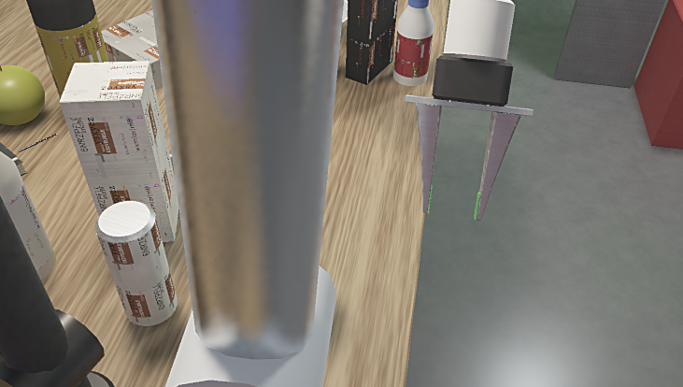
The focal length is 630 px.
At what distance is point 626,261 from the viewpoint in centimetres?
160.5

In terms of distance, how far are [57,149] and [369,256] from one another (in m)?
0.454

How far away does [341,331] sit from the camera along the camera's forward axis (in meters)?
0.643

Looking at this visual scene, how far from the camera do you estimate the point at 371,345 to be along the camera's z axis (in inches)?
24.86

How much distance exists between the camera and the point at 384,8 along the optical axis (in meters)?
0.926

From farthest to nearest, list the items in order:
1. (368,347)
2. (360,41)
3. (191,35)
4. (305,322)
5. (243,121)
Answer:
(360,41)
(368,347)
(305,322)
(243,121)
(191,35)

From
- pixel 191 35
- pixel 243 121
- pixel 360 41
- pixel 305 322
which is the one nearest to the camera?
pixel 191 35

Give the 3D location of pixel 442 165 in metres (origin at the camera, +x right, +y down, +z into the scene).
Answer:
(0.301, -0.082, 1.867)

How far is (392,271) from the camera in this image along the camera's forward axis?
703mm

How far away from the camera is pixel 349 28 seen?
928 millimetres

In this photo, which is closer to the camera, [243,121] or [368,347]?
[243,121]

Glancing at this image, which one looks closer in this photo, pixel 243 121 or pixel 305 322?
pixel 243 121

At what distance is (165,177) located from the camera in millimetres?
696

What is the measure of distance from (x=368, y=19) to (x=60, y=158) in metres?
0.464

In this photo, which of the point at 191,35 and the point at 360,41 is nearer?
the point at 191,35

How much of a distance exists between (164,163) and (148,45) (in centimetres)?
34.0

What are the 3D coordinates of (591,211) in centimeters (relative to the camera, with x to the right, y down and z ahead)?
(69.6, 5.1, 173.6)

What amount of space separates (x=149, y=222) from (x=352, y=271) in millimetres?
237

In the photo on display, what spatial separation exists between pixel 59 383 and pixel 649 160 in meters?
1.857

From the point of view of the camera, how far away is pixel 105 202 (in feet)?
2.219

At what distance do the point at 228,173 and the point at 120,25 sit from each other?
829 mm

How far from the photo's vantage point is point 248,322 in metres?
0.348

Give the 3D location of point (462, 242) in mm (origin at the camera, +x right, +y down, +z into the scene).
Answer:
(319, 129, 1641)
